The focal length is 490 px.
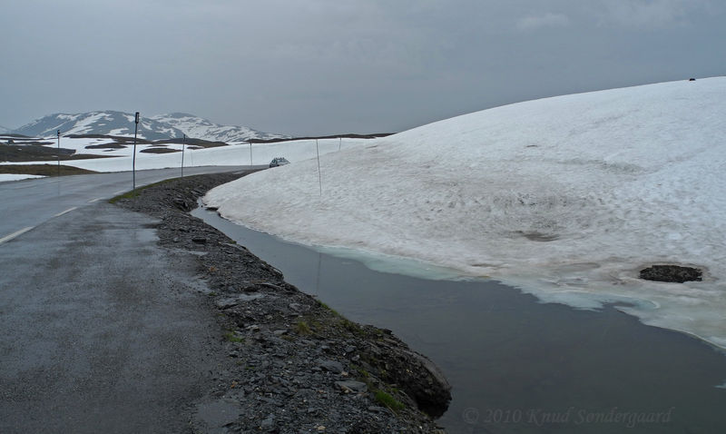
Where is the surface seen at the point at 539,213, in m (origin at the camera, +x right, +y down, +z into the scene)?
(6.91, -0.12, 19.19)

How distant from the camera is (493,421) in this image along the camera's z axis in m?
6.55

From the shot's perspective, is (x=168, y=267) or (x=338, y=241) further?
(x=338, y=241)

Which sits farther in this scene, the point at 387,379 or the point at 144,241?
the point at 144,241

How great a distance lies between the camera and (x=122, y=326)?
703 cm

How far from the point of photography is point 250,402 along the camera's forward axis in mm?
5043

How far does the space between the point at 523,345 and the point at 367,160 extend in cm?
2505

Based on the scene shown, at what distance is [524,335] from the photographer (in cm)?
953

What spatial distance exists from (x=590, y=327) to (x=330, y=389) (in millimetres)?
6535

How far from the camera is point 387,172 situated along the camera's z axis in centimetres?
2867

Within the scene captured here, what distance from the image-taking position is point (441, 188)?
23594mm

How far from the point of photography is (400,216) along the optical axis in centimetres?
2125

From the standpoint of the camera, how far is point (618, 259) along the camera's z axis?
1430 cm

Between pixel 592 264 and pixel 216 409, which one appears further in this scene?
pixel 592 264

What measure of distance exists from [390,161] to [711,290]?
21915 mm

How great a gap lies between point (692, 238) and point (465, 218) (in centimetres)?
767

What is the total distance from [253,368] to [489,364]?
4200 millimetres

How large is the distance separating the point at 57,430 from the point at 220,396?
1454mm

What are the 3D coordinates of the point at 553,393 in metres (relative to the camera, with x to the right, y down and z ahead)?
(2.79, 2.59, 7.20)

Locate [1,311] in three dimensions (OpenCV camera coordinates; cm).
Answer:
(-548, 144, 743)

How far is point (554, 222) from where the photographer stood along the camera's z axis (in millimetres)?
18234

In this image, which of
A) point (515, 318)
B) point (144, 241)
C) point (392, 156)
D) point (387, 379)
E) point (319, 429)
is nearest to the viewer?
point (319, 429)

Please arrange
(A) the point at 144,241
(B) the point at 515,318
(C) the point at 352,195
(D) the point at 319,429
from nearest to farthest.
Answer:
(D) the point at 319,429 < (B) the point at 515,318 < (A) the point at 144,241 < (C) the point at 352,195
